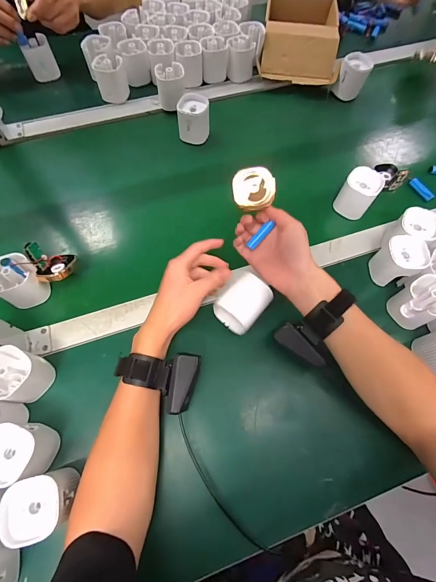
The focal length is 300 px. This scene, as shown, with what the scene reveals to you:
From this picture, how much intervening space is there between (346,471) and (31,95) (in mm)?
899

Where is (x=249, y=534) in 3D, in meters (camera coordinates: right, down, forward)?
(0.036, 0.279, 0.343)

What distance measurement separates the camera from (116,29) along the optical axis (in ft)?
2.088

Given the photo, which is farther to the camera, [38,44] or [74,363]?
[38,44]

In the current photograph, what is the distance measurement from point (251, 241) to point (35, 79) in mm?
639

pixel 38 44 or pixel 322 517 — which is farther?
pixel 38 44

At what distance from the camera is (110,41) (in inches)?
24.68

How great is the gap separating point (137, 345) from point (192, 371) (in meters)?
0.074

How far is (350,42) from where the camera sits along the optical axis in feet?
2.621

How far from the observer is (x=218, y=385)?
41.0cm

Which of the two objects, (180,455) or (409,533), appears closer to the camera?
(180,455)

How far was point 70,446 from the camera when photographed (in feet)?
1.213

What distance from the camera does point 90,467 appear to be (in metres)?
0.310

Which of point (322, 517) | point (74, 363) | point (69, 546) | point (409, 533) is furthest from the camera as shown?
point (409, 533)

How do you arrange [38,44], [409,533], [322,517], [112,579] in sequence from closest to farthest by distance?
[112,579]
[322,517]
[409,533]
[38,44]

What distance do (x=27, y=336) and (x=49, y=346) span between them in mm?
35

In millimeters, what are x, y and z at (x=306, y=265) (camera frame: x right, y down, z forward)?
(107, -31, 361)

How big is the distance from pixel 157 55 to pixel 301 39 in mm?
309

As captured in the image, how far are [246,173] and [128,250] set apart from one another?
429 mm

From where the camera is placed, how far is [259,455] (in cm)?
38.0

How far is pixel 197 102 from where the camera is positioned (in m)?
0.566

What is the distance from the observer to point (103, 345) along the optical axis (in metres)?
0.418

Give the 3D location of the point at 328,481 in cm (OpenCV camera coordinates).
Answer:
(13.4, 23.1, 36.3)
